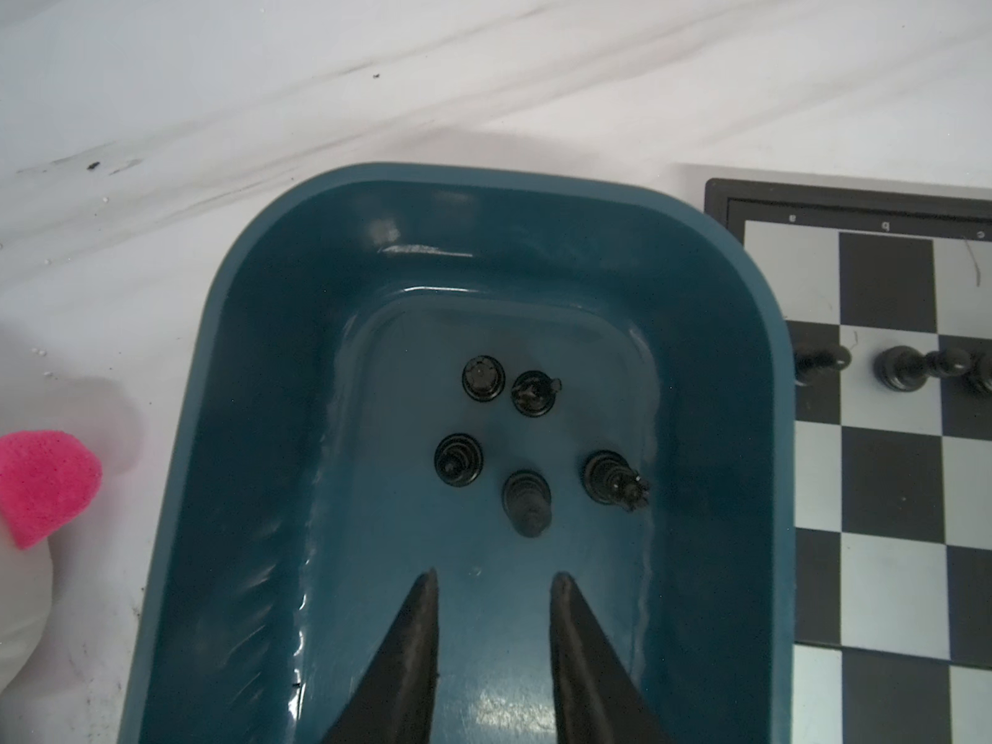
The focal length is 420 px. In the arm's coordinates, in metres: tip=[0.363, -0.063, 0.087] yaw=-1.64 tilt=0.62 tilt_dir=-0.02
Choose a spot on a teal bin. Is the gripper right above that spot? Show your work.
Teal bin: at (486, 177)
Spot straight below the gripper: (496, 528)
Offset right in the image ≈ -0.001 m
Offset up in the image ≈ 0.104 m
Image right, in the arm's axes = (cos(yaw), sin(yaw)) = (cos(-1.64), sin(-1.64)) = (-0.069, -0.998)
Image up, in the arm's axes = (-sin(yaw), cos(yaw)) = (0.998, -0.069)
Move = offset right × image right + offset up × image up = -0.001 × (-0.069, -0.998) + 0.104 × (0.998, -0.069) = (0.104, -0.006) m
New position = tip + move = (0.363, -0.063) + (0.104, -0.006) = (0.467, -0.069) m
Length of the move = √(0.104² + (-0.006)²) = 0.104 m
Lined up (within 0.02 m)? 0.104 ≥ 0.02, so no
